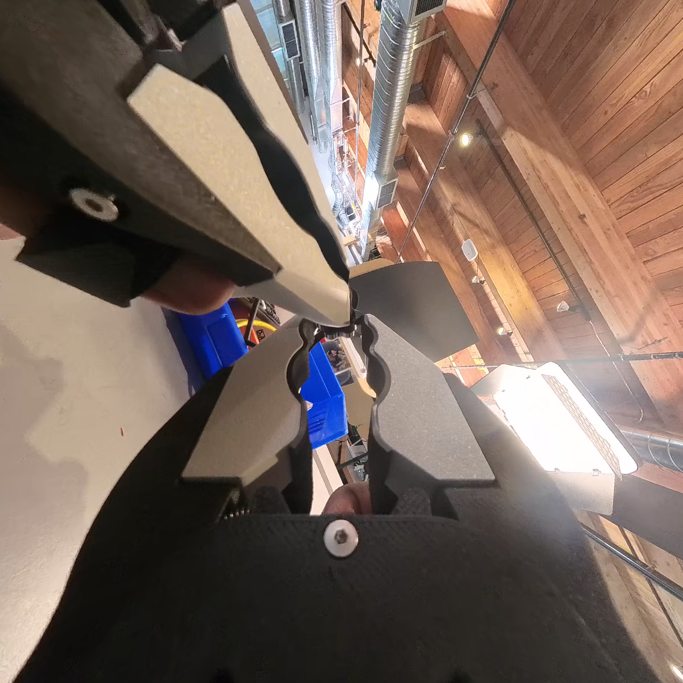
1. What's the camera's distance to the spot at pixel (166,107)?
5 cm
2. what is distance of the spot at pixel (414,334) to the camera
74 cm
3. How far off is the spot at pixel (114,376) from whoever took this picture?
17 cm
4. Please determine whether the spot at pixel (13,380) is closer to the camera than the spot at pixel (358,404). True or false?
true
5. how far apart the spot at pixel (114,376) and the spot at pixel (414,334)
66 cm
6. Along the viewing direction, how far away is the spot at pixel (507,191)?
318 cm
